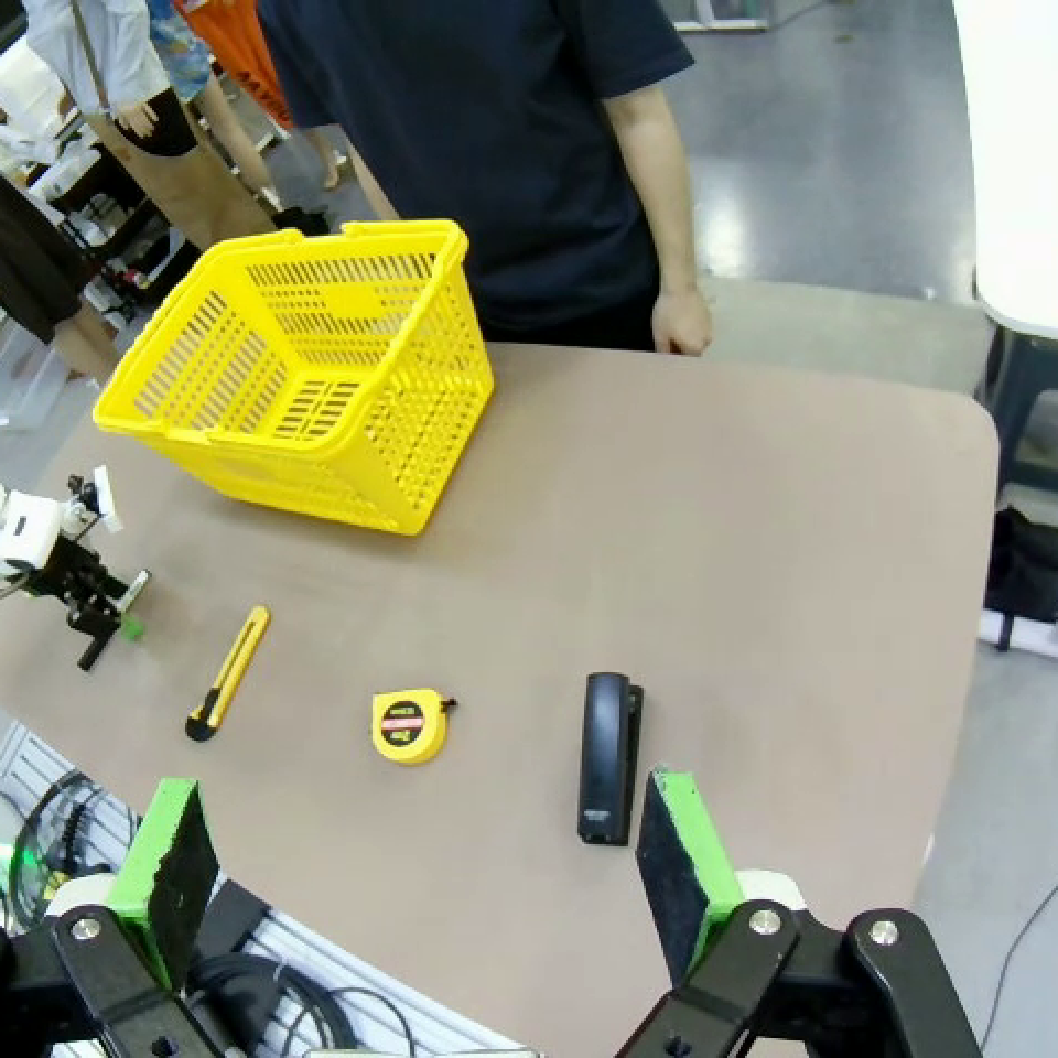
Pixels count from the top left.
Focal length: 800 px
[request] Should a claim that the tape measure takes up more space than the yellow basket @ x=311, y=373 be corrected?
[reply] yes
[request] After a horizontal flip (left swapped with right), which half of the image would the yellow basket @ x=311, y=373 be in, left or right?
[reply] right
